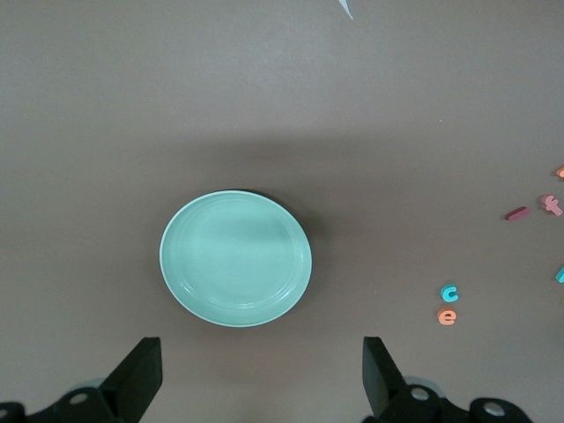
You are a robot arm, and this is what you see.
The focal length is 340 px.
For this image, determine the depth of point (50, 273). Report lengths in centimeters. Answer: Around 47.9 cm.
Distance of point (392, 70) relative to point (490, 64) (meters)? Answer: Estimated: 0.113 m.
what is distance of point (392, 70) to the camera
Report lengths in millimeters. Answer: It's roughly 393 mm from the lens.
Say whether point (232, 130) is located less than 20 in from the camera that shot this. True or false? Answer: True
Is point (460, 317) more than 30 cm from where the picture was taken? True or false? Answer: True
